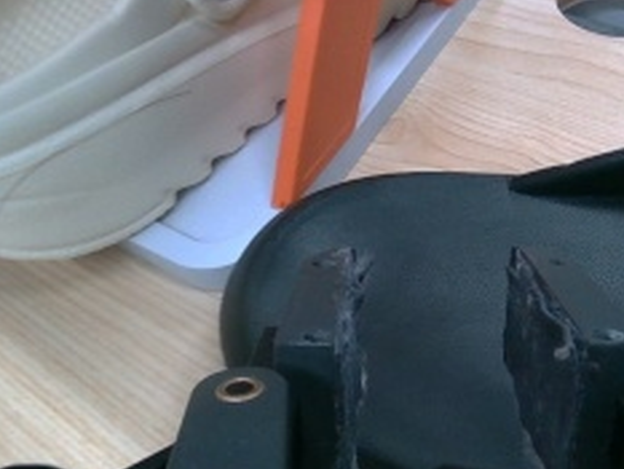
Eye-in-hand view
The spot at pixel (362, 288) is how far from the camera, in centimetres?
Roughly 12.9 centimetres from the viewpoint.
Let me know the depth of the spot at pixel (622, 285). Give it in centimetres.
Around 12.6 centimetres.
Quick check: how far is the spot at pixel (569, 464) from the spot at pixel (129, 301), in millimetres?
145 millimetres or so.
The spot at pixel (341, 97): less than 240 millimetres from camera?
Yes.
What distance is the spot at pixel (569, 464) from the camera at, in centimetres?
Depth: 7.4 centimetres.
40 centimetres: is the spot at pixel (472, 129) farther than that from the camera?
No.
